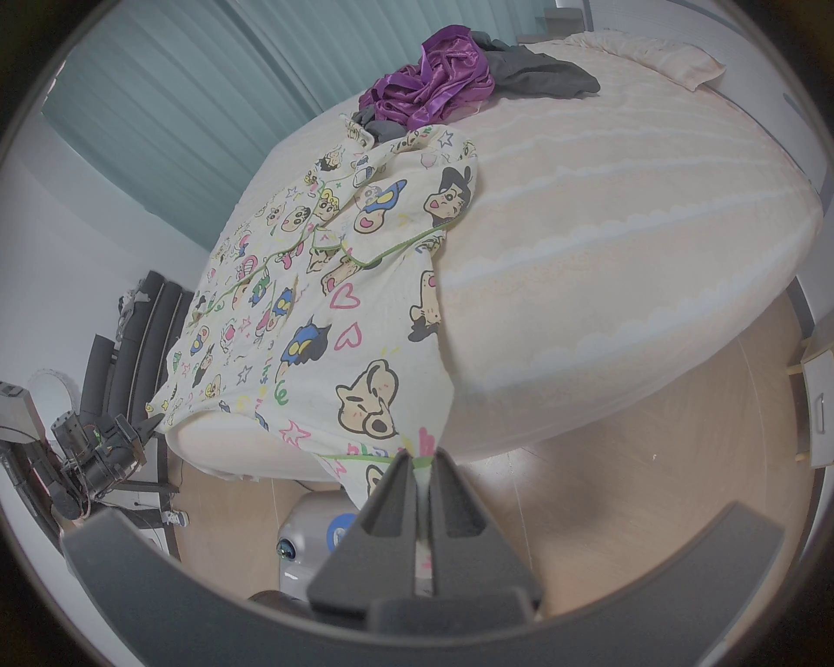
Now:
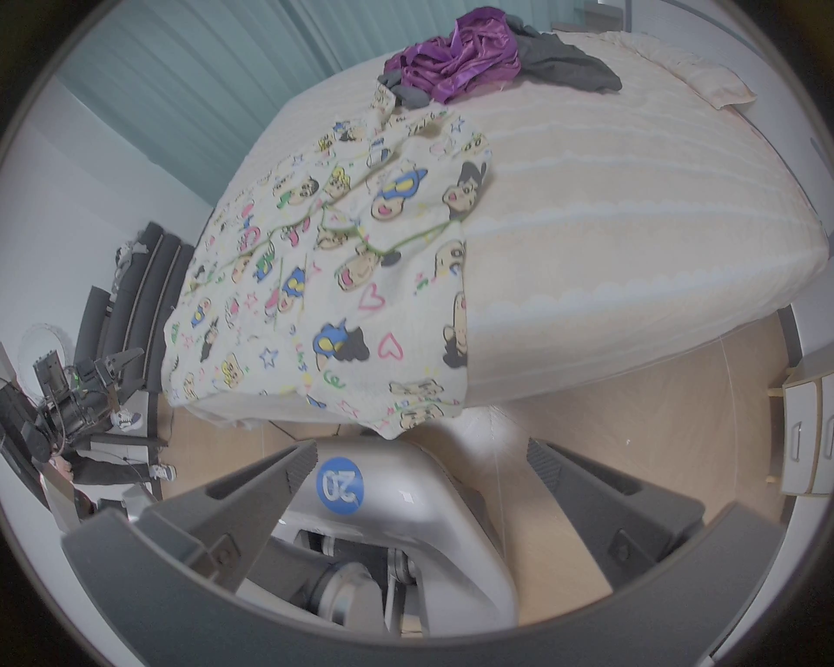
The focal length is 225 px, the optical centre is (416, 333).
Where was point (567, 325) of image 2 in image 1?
[586, 376]
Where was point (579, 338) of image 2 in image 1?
[600, 386]
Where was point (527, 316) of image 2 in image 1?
[538, 373]
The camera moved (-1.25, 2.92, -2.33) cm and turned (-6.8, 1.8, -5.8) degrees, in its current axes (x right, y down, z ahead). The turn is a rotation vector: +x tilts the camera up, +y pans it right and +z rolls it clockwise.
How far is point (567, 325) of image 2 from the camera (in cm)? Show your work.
Same point in image 1: (586, 376)
Lens distortion: too large to triangulate
Depth ≈ 15.1 cm
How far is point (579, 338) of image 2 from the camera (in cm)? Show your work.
Same point in image 1: (600, 386)
Lens distortion: too large to triangulate
Depth ≈ 15.4 cm
